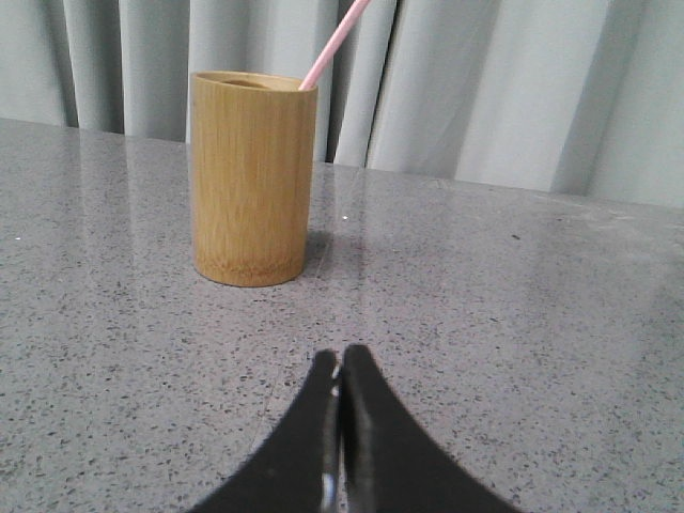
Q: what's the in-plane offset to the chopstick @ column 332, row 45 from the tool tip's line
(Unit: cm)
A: For a straight-on approach to the chopstick @ column 332, row 45, shift the end effector 0.9 centimetres to the left and 7.1 centimetres up.
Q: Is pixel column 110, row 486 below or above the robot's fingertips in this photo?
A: Pixel column 110, row 486 appears below the robot's fingertips in the photo.
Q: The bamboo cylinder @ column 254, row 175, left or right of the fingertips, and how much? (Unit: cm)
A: The side-to-side move that centers the gripper on the bamboo cylinder @ column 254, row 175 is 5.5 centimetres to the left.
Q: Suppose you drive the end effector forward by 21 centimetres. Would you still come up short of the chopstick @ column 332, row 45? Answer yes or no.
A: Yes
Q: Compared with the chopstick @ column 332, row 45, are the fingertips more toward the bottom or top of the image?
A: The fingertips are closer to the bottom edge than the chopstick @ column 332, row 45.
